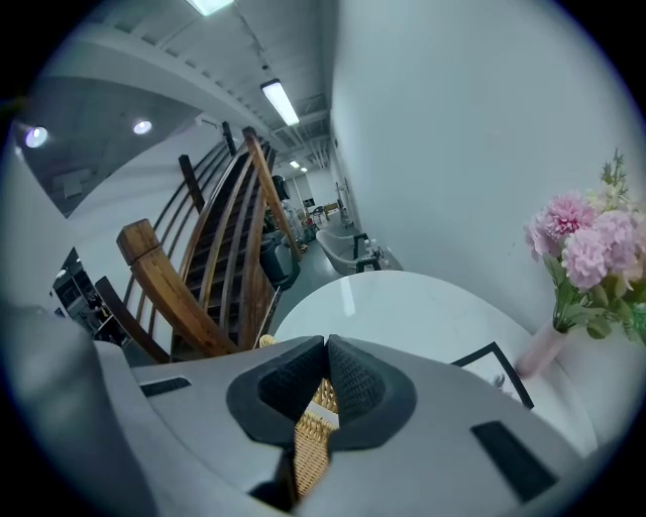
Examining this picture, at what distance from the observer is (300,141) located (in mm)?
3238

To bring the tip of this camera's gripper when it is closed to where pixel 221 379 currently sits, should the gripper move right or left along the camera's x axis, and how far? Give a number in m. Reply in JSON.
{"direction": "left", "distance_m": 0.032}

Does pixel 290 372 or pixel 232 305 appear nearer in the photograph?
pixel 290 372

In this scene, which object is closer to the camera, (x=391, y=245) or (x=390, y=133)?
(x=390, y=133)

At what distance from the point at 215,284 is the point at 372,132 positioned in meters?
1.672

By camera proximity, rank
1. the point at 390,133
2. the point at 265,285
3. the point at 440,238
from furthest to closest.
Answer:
the point at 265,285 > the point at 390,133 > the point at 440,238

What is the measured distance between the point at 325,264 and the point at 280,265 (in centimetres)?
81.8

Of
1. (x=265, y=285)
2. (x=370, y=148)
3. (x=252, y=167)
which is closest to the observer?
(x=370, y=148)

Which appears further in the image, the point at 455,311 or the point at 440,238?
the point at 440,238

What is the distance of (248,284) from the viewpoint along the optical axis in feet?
4.826

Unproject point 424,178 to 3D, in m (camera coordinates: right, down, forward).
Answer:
(0.385, -0.329, 0.490)

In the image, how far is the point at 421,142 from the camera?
417mm

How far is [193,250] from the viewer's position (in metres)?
0.803

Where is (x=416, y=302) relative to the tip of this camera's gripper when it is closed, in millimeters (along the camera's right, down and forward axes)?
(252, 54, 264)

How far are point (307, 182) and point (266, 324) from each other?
3.622 meters

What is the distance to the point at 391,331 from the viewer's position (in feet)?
1.077

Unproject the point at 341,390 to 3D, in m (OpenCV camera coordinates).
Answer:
(0.010, 0.077, 0.077)

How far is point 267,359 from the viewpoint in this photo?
6.4 centimetres

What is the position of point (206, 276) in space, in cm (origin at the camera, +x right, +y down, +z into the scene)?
(-81.0, 9.0, 88.6)

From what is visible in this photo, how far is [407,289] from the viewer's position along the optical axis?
423 mm

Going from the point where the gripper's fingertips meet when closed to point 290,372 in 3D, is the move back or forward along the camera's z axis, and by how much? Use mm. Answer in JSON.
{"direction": "back", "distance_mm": 39}

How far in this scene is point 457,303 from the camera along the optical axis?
0.312 m

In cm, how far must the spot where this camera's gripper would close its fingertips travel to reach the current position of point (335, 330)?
30.8

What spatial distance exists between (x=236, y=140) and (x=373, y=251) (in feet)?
17.324

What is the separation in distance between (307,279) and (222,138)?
491.4 centimetres

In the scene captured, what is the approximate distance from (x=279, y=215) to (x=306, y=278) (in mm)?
1150

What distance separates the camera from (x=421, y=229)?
0.641 meters
